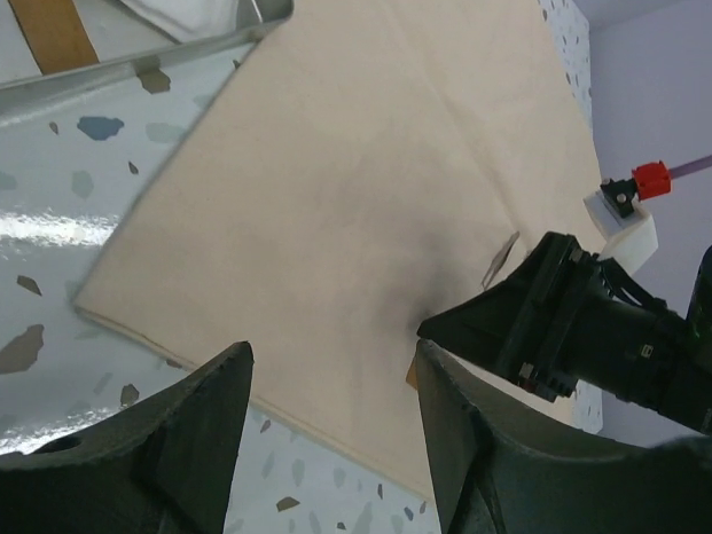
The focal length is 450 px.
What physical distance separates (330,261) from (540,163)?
0.396 meters

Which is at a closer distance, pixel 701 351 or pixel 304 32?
pixel 701 351

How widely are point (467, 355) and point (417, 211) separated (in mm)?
130

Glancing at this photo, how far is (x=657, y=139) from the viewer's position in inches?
28.80

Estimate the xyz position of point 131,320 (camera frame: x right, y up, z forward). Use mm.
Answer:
(-105, -25, 207)

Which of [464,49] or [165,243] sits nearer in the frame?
[165,243]

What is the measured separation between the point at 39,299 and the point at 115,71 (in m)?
0.107

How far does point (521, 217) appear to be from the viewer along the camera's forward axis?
52.2cm

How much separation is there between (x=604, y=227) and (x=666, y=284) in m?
0.539

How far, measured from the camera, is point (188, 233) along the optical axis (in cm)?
22.9

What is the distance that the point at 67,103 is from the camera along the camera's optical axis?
0.194 m

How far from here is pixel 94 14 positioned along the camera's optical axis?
0.667 ft

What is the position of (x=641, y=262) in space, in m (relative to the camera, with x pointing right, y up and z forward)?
(0.201, 0.003, 0.310)

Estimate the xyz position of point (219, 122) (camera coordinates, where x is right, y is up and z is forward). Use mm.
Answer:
(-74, 79, 244)

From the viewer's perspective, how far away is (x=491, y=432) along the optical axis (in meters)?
0.075

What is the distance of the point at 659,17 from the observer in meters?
0.736

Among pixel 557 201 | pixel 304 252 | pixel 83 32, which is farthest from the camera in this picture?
pixel 557 201

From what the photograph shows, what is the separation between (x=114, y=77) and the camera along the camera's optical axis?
20.7cm

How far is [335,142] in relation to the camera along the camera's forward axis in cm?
30.8

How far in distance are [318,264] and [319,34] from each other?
154mm

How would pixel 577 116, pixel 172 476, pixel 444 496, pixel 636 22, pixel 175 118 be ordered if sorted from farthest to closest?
pixel 636 22
pixel 577 116
pixel 175 118
pixel 444 496
pixel 172 476

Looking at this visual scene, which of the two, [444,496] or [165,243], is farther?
[165,243]

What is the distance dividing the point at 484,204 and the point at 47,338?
39.1 centimetres
